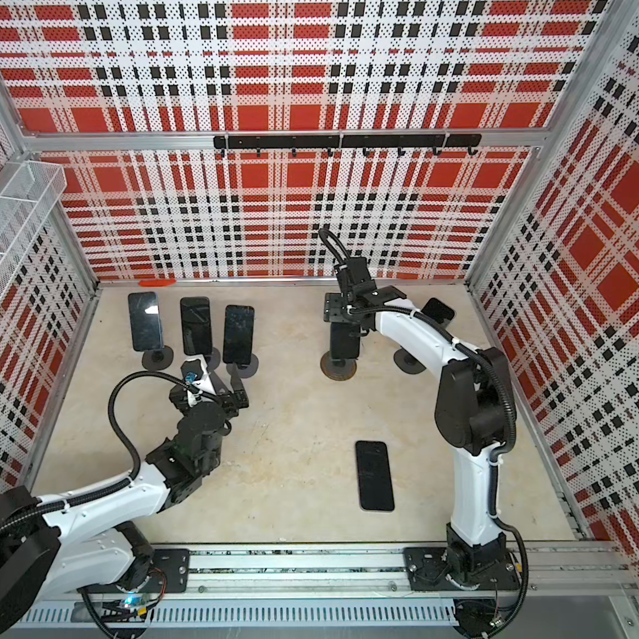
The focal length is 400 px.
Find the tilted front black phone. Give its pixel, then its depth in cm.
(375, 486), 84.3 cm
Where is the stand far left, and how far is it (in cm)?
(158, 360), 104.1 cm
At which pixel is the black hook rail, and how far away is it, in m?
(436, 142), 0.894 m
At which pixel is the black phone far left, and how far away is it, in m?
(140, 303), 0.994 m
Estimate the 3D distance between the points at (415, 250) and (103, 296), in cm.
94.6
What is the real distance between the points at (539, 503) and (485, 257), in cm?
65.3
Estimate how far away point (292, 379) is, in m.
1.022
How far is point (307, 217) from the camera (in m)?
1.117
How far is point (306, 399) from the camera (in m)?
0.979
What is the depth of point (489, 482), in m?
0.594
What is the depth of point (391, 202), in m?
1.078
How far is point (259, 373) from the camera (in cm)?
103.2
